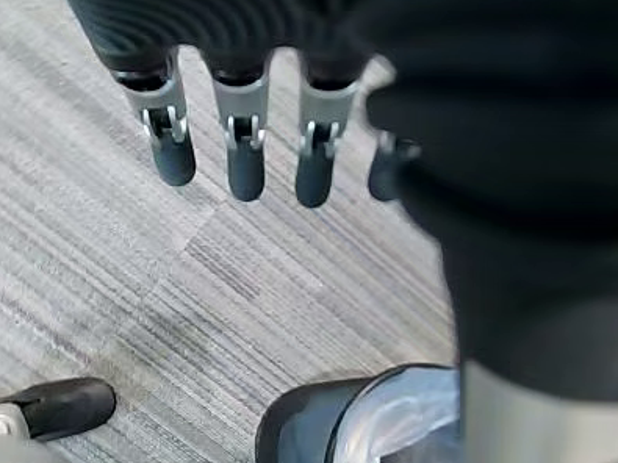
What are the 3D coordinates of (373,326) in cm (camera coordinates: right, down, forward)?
(8.7, 12.9, 65.0)

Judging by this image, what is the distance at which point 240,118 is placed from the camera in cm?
16.3

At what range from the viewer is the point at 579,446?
0.209ft

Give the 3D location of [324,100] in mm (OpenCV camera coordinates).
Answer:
(4, -34, 132)

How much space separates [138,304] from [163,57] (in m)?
0.50

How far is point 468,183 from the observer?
0.200 ft

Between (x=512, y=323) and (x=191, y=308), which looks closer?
(x=512, y=323)

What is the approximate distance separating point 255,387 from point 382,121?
0.56 meters

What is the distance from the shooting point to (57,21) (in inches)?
23.98

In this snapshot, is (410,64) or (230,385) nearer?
(410,64)

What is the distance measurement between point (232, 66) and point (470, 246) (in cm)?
7.4

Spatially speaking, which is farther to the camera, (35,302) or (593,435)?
(35,302)

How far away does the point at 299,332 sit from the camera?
0.62 m

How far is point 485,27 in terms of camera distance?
53 mm

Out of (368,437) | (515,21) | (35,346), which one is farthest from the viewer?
(35,346)

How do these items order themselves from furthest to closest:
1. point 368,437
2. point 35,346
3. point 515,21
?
1. point 35,346
2. point 368,437
3. point 515,21

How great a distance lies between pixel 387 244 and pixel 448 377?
30.3cm

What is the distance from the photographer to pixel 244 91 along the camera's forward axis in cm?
14.9

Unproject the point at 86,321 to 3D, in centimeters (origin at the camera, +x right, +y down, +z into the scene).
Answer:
(-24.8, 10.1, 54.7)

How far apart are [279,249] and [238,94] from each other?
0.48 m

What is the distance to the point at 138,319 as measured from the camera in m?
0.56

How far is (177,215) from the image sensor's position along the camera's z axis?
602 mm

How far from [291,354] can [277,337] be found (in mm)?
28
